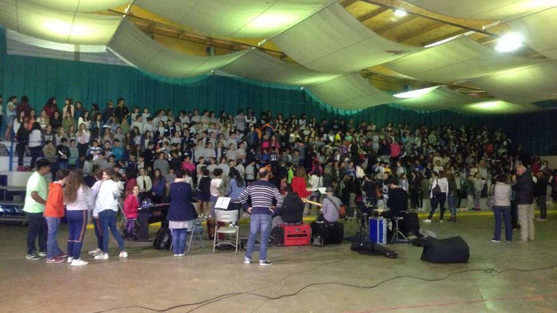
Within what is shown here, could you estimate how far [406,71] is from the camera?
16922 millimetres

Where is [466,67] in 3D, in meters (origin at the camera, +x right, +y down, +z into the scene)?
(6.08, -2.88, 15.83)

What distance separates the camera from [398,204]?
33.4 ft

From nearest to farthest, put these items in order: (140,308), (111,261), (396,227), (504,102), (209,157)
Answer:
(140,308) → (111,261) → (396,227) → (209,157) → (504,102)

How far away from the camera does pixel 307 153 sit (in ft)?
58.7

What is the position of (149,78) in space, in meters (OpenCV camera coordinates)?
(-4.97, -3.03, 18.89)

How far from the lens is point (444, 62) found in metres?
15.5

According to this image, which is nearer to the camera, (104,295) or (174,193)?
(104,295)

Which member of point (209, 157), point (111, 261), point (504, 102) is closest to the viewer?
point (111, 261)

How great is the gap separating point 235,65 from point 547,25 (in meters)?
10.3

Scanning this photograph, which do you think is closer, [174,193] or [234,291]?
[234,291]

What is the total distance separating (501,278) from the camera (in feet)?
22.6

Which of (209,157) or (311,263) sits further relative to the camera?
(209,157)

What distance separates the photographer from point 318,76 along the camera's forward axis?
19.1m

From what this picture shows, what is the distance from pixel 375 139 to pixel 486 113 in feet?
27.8

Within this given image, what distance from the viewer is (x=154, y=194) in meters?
12.1

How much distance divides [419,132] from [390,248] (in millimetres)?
14999

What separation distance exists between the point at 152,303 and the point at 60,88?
14.0 meters

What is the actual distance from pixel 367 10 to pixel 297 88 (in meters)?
8.54

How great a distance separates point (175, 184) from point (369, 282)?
359 centimetres

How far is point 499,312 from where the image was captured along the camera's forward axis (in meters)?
5.23

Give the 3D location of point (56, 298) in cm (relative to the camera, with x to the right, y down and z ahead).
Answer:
(-248, 158, 545)

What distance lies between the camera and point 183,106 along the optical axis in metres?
19.6
